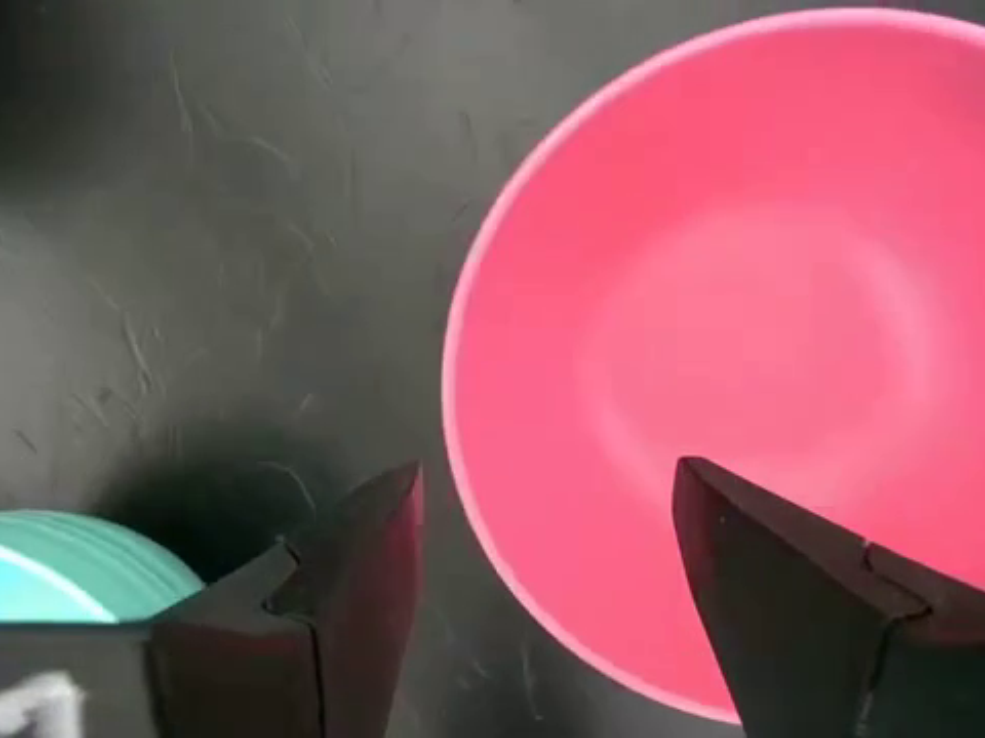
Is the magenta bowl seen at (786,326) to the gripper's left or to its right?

Right

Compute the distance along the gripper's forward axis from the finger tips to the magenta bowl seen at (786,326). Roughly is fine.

4 inches

